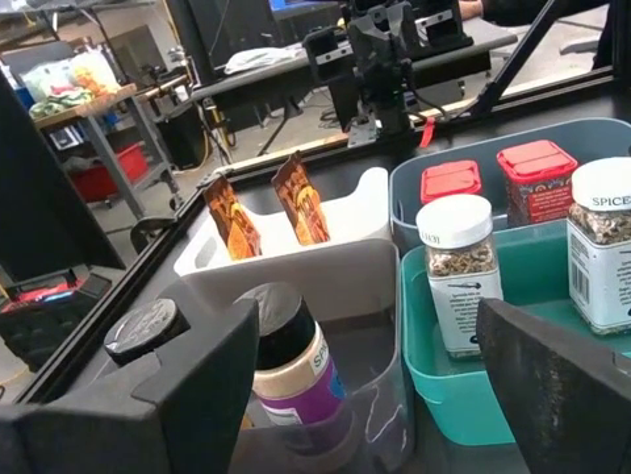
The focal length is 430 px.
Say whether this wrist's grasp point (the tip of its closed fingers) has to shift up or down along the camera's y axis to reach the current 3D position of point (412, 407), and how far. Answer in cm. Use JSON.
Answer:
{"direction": "down", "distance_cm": 8.4}

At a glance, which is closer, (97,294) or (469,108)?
(469,108)

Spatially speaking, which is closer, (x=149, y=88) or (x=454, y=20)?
(x=454, y=20)

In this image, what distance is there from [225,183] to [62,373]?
9.99 inches

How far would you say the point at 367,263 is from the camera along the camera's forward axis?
33.3 cm

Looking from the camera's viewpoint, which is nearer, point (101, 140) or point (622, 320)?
point (622, 320)

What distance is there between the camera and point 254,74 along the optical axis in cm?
105.5

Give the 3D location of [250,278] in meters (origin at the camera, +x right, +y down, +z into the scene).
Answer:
(-0.053, 0.034, 0.354)

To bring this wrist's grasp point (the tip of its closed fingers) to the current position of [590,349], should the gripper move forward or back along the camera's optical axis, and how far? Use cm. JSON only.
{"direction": "back", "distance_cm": 3.5}

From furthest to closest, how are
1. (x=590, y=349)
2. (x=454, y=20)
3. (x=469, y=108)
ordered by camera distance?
(x=469, y=108), (x=454, y=20), (x=590, y=349)

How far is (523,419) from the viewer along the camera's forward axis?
83 millimetres

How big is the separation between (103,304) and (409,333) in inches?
16.30

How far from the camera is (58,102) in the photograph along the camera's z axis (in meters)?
2.73

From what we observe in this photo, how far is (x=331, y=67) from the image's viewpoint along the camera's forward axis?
0.54m

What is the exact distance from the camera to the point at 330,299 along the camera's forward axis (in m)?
0.36

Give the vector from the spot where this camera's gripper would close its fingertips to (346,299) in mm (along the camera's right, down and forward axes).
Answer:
(12, 32, 247)

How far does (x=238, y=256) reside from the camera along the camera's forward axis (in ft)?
1.36

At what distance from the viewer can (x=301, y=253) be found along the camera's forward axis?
1.099 ft

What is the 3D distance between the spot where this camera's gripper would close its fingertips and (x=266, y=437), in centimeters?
16.4

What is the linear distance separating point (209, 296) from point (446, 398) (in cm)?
22.3

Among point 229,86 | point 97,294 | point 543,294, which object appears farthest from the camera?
point 97,294

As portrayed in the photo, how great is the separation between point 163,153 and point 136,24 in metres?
2.55

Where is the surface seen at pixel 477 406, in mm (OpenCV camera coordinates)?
(84, 87, 215)

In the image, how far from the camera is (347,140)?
2.535 feet

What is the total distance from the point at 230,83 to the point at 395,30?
698 millimetres

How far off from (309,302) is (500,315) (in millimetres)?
276

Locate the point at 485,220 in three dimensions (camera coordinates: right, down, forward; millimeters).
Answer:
(98, -9, 242)
